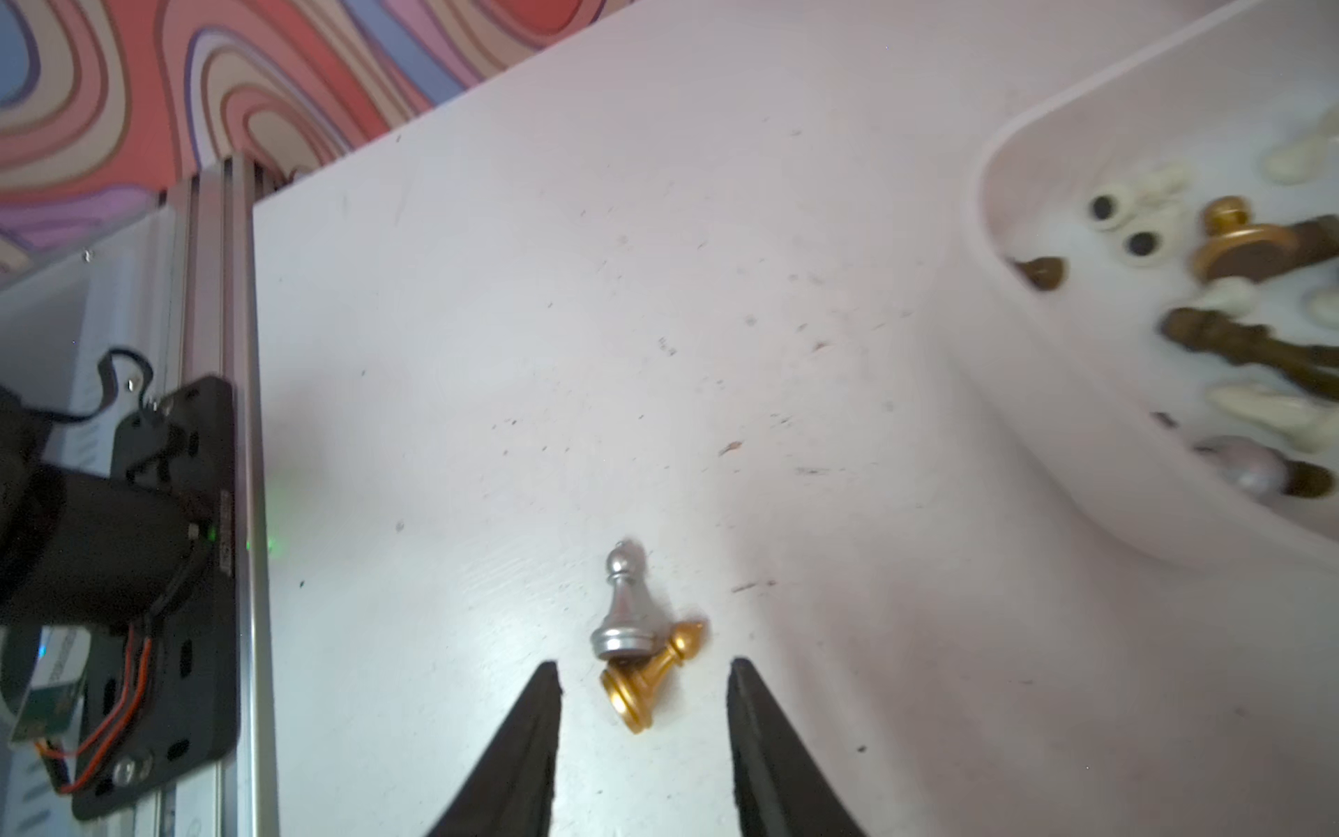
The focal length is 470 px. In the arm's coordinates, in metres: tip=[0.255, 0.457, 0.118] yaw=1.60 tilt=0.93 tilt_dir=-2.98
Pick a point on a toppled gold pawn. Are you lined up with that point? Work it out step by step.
Toppled gold pawn: pixel (650, 678)
Going straight down, the gripper lands at: (692, 673)
Error right in the image ≈ -0.016 m
Error up in the image ≈ -0.002 m
Image right, in the arm's axes = (cos(yaw), sin(yaw)) = (cos(1.60), sin(1.60)) = (-0.029, 1.000)
Image up, in the arm's axes = (-sin(yaw), cos(yaw)) = (-1.000, -0.029)
Move = error right * image right + error up * image up = -0.016 * (-0.029, 1.000) + (-0.002) * (-1.000, -0.029) = (0.002, -0.016) m
Goal = tip + move = (0.255, 0.457) + (0.002, -0.016) = (0.257, 0.441) m
Length of the move = sqrt(0.002^2 + (-0.016)^2) = 0.016 m
Lined up (within 0.02 m)? 0.016 < 0.02, so yes
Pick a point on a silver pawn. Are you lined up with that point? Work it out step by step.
Silver pawn: pixel (625, 608)
Going straight down, the gripper lands at: (692, 673)
Error right in the image ≈ -0.027 m
Error up in the image ≈ 0.022 m
Image right, in the arm's axes = (cos(yaw), sin(yaw)) = (cos(1.60), sin(1.60)) = (-0.029, 1.000)
Image up, in the arm's axes = (-sin(yaw), cos(yaw)) = (-1.000, -0.029)
Move = error right * image right + error up * image up = -0.027 * (-0.029, 1.000) + 0.022 * (-1.000, -0.029) = (-0.021, -0.028) m
Goal = tip + move = (0.255, 0.457) + (-0.021, -0.028) = (0.234, 0.429) m
Length of the move = sqrt((-0.021)^2 + (-0.028)^2) = 0.035 m
Lined up (within 0.02 m)? 0.035 >= 0.02, so no
